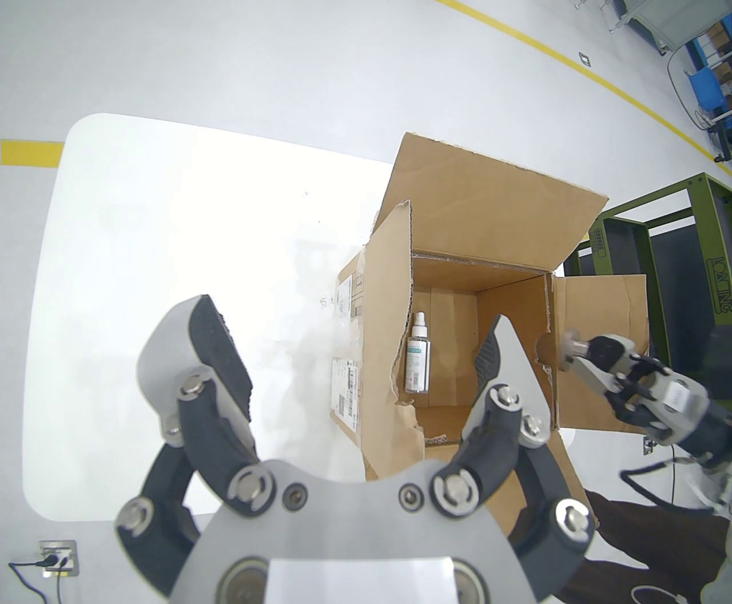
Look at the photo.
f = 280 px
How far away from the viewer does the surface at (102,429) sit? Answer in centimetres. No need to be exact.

35 cm.

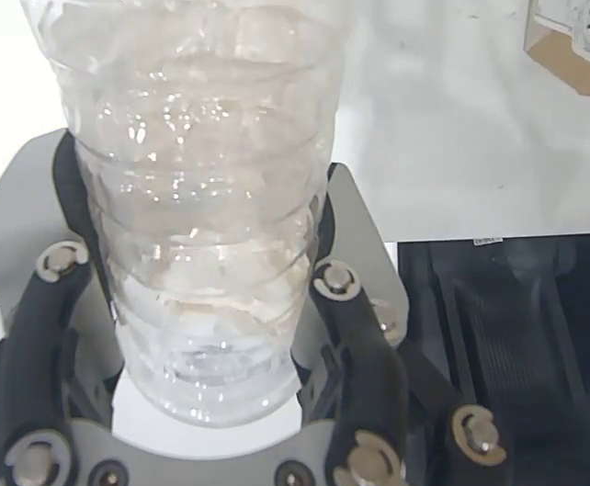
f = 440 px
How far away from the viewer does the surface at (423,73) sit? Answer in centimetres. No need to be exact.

21 cm.

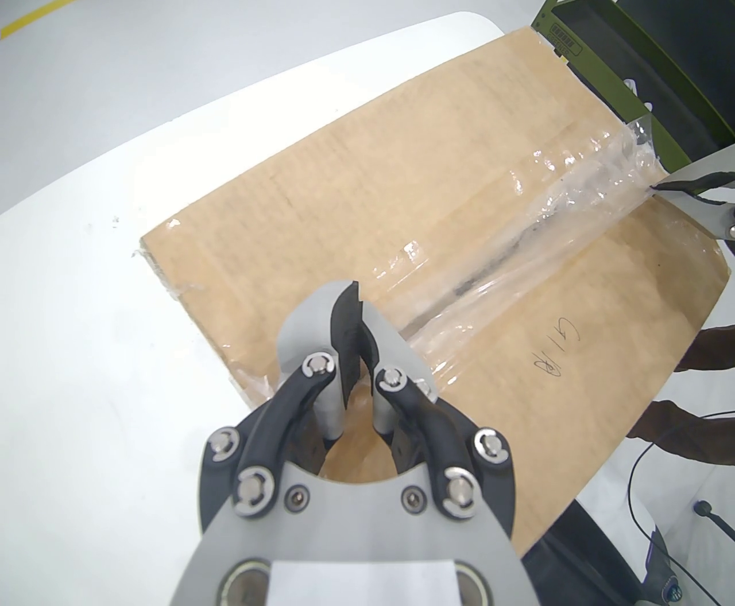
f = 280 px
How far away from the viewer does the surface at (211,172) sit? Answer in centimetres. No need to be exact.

31 cm.

